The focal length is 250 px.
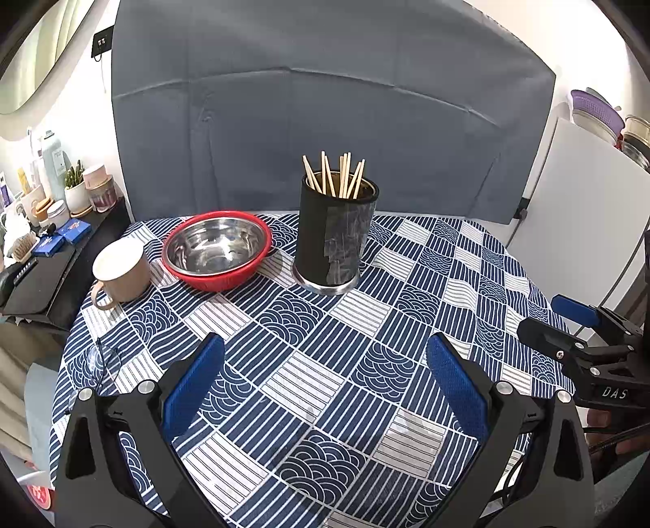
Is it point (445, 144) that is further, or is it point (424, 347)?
point (445, 144)

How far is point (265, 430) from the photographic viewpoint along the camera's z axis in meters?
0.223

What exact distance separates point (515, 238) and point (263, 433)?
1.024m

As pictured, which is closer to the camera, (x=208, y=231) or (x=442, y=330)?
(x=442, y=330)

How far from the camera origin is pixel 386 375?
11.59 inches

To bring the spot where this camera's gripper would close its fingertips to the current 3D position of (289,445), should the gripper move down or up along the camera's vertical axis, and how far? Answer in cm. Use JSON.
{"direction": "down", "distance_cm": 15.7}

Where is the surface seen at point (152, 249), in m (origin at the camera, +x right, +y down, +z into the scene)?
(-0.336, -0.030, 0.405)

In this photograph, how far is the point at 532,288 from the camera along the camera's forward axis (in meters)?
0.459

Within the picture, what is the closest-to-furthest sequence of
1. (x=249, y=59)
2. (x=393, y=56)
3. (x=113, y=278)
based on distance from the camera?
(x=113, y=278) < (x=249, y=59) < (x=393, y=56)

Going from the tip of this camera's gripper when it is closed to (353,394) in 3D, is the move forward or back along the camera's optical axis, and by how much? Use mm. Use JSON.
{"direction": "forward", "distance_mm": 139}

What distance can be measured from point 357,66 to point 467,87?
279 mm

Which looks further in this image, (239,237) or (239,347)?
(239,237)

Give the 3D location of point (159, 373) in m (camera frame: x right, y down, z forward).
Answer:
(-0.206, 0.137, 0.242)

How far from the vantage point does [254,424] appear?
226mm

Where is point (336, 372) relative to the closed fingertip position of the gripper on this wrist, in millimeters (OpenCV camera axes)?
(15, 99, 162)

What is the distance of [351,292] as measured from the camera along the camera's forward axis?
404 millimetres

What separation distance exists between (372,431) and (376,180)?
501mm

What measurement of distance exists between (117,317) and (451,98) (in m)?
0.780

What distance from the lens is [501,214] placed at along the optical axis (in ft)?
2.260

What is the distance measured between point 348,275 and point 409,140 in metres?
0.348

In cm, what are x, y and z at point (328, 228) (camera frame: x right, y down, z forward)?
(0.6, -4.6, 31.8)

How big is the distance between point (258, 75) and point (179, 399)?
1.588 feet

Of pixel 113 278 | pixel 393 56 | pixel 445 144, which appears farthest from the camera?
pixel 445 144

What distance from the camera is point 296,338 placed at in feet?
1.060

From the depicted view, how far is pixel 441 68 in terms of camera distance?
1.217 ft

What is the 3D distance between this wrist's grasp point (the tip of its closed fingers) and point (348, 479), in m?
0.200

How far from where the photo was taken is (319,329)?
0.337m
